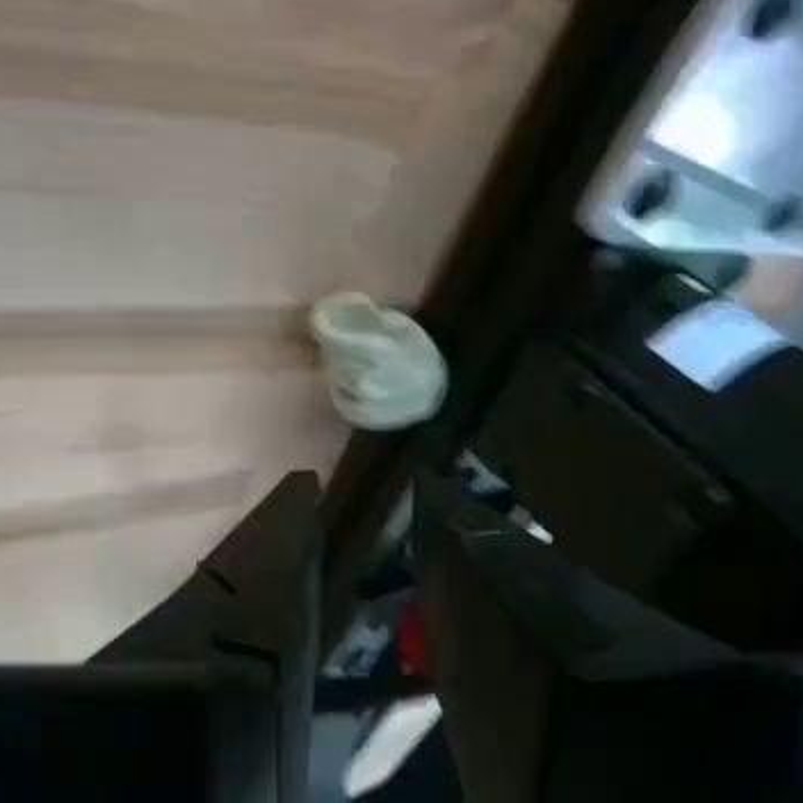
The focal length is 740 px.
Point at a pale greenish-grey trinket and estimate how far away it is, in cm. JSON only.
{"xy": [379, 357], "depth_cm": 13.4}
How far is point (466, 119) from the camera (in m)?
0.125
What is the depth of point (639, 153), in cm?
11.5
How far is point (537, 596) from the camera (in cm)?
6.9
